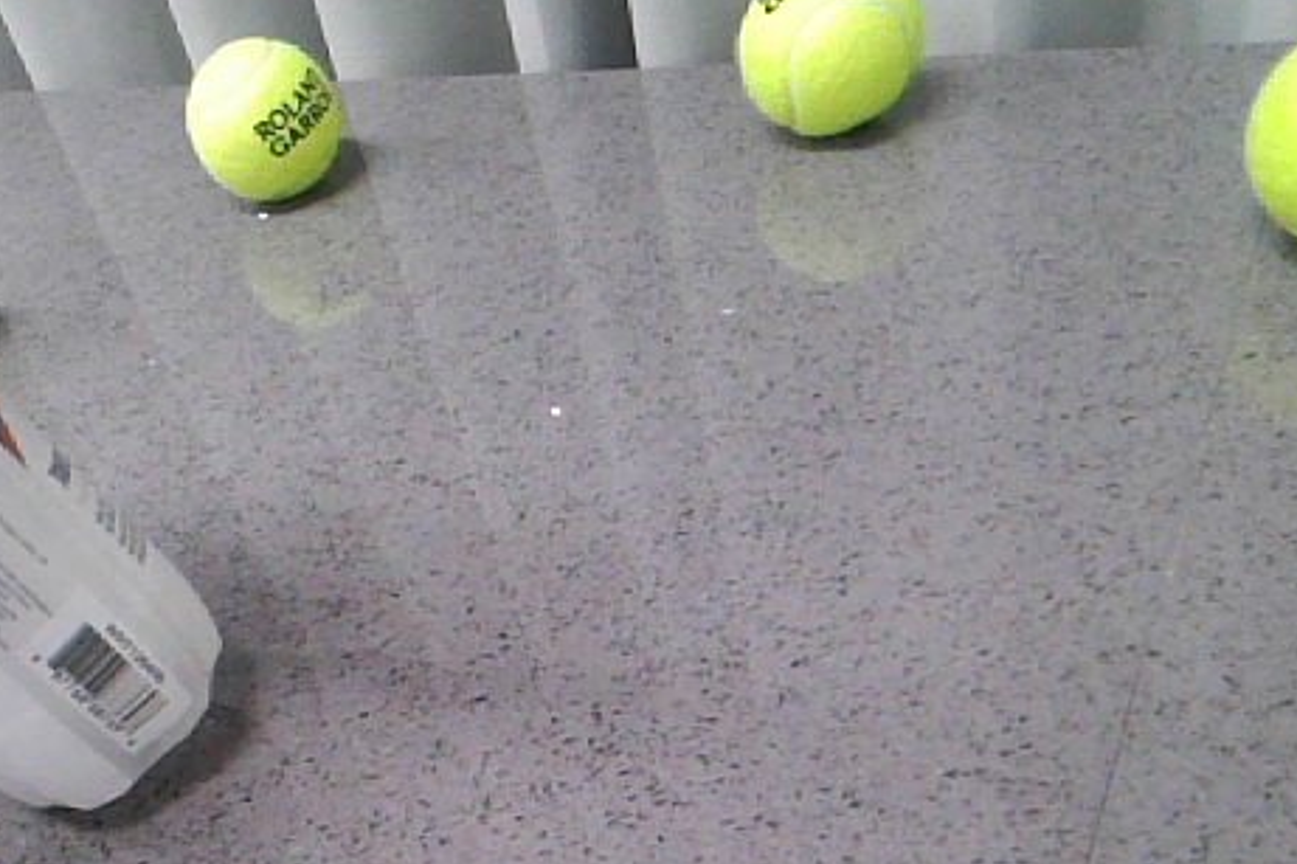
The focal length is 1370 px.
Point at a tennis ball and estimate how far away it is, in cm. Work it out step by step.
Pixel: (828, 60)
Opposite edges: (741, 64), (915, 64)
Size in the image = 915 - 741 = 174 px
Physical size ≈ 6.2 cm
Distance from the camera = focal length × physical size / size in the image = 1370 × 6.2 / 174 = 48.8 cm
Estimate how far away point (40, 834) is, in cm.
36.0
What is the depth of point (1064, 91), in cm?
50.4
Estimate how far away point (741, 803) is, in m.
0.307
